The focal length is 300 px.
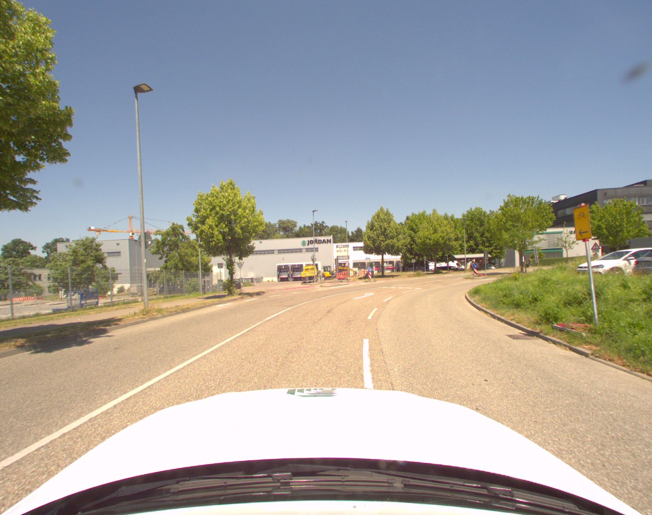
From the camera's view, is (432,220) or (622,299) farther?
(432,220)

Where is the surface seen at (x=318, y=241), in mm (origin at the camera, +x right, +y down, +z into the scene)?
(-2148, -4065, 80269)

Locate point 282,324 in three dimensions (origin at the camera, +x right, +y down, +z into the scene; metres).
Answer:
(-1.30, 1.97, 8.88)

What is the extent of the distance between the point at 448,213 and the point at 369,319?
52.0 metres

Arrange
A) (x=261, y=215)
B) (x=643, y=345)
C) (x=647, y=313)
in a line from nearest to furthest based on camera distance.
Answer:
(x=643, y=345) < (x=647, y=313) < (x=261, y=215)

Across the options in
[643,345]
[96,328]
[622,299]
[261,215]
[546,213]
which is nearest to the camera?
[643,345]

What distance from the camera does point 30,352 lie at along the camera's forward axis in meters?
5.73

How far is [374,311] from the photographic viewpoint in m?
11.7

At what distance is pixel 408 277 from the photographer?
4064 centimetres

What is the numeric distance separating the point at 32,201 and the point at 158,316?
474 centimetres

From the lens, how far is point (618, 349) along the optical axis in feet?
16.6

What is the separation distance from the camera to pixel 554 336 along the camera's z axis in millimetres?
6401

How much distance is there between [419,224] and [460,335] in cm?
4963

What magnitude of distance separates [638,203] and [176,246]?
59123 millimetres

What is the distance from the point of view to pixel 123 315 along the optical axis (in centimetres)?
1125

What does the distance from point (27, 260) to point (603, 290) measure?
62.7 m

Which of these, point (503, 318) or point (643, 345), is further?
point (503, 318)

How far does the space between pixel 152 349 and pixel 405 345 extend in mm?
5216

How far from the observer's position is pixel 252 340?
6.91 metres

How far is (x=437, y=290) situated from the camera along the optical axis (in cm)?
2243

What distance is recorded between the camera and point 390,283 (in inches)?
1220

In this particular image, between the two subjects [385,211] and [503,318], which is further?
[385,211]

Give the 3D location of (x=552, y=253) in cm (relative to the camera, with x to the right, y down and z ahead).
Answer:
(4132, -61, 5875)
